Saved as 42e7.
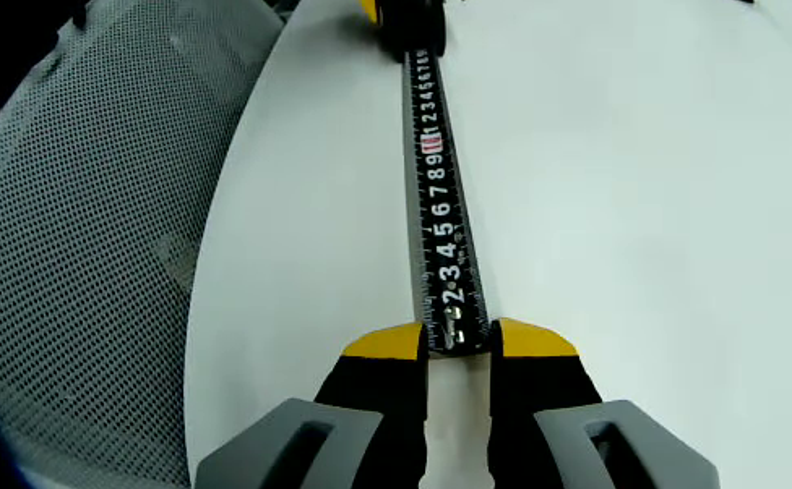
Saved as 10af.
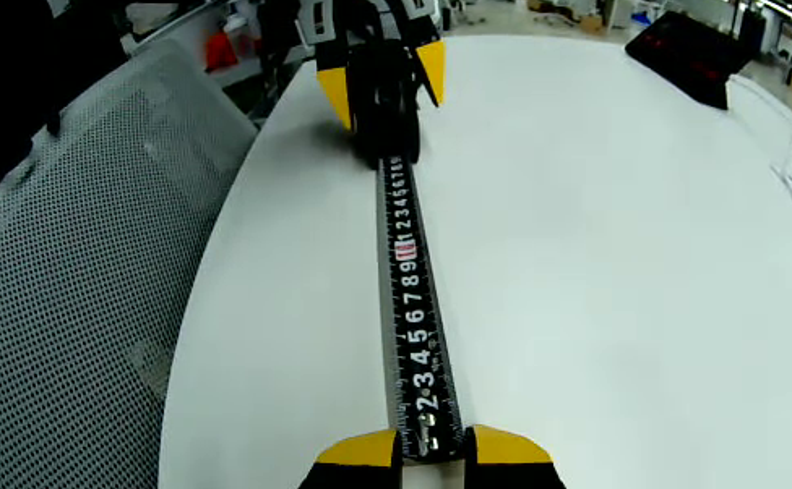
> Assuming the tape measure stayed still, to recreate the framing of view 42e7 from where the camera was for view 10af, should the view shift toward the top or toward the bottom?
toward the bottom
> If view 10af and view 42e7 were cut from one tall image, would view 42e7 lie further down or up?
down
